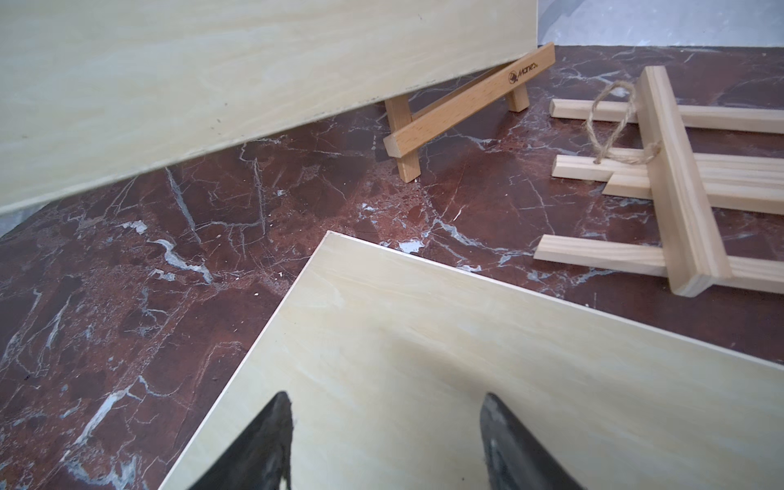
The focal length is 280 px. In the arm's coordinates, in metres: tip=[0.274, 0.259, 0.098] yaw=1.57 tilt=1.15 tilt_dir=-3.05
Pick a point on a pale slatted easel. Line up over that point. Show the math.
Pale slatted easel: pixel (678, 170)
Spot straight below the gripper: (413, 435)
Error right in the picture ≈ 0.193 m
Error up in the picture ≈ 0.136 m
Picture right, in the arm's axes = (cos(yaw), sin(yaw)) = (cos(1.57), sin(1.57)) = (0.001, 1.000)
Picture up, in the arm's axes = (-sin(yaw), cos(yaw)) = (-1.000, 0.001)
Move = error right × picture right + error up × picture up = 0.193 × (0.001, 1.000) + 0.136 × (-1.000, 0.001) = (-0.136, 0.193) m
Target = tip + move = (0.274, 0.259) + (-0.136, 0.193) = (0.138, 0.452) m
Distance to move = √((-0.136)² + 0.193²) = 0.236 m
Lined up before the move (within 0.02 m)? 0.236 ≥ 0.02, so no
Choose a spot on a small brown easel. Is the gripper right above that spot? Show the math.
Small brown easel: pixel (466, 107)
Spot straight below the gripper: (413, 435)
Error right in the picture ≈ 0.070 m
Error up in the picture ≈ 0.234 m
Picture right, in the arm's axes = (cos(yaw), sin(yaw)) = (cos(1.57), sin(1.57)) = (0.001, 1.000)
Picture up, in the arm's axes = (-sin(yaw), cos(yaw)) = (-1.000, 0.001)
Move = error right × picture right + error up × picture up = 0.070 × (0.001, 1.000) + 0.234 × (-1.000, 0.001) = (-0.234, 0.070) m
Target = tip + move = (0.274, 0.259) + (-0.234, 0.070) = (0.040, 0.329) m
Distance to move = √((-0.234)² + 0.070²) = 0.244 m
Lined up (within 0.02 m)? 0.244 ≥ 0.02, so no
